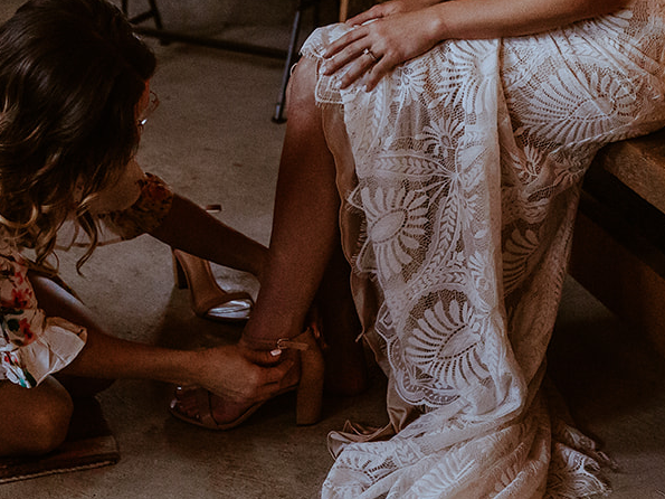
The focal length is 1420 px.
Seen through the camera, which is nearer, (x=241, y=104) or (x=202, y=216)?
(x=202, y=216)

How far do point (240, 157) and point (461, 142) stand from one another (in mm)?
1326

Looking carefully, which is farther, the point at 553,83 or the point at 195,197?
the point at 195,197

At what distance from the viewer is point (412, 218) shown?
2135 mm

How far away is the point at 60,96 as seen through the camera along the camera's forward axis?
183cm

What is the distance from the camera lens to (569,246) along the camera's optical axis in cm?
230

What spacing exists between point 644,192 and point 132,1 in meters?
2.46

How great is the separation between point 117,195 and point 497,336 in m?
0.65

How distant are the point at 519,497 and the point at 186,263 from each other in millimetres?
845

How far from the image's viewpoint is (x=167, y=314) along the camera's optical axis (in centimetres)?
266

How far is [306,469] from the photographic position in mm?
2217

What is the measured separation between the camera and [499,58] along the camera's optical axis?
2.12m

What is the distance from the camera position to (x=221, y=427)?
7.53ft

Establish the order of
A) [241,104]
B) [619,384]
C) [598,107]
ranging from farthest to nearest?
1. [241,104]
2. [619,384]
3. [598,107]

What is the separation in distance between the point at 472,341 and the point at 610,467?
0.30m

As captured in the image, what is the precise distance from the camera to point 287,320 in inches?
89.5

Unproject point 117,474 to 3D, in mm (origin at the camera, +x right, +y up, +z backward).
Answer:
(-321, -335, -2193)

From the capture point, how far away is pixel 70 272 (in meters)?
2.79

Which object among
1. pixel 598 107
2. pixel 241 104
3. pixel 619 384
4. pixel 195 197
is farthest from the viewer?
pixel 241 104

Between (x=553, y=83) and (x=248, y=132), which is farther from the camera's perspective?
(x=248, y=132)

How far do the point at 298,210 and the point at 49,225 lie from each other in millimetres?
445

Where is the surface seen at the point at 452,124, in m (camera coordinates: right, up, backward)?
(0.18, 0.19, -2.11)

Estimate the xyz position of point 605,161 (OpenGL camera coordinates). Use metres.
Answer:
(0.42, 0.14, -2.19)
